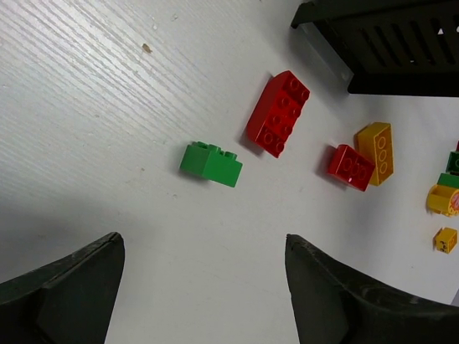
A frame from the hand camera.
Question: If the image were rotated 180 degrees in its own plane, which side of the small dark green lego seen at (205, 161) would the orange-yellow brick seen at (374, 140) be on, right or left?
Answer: Left.

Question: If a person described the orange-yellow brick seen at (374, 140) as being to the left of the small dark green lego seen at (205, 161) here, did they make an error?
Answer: Yes.

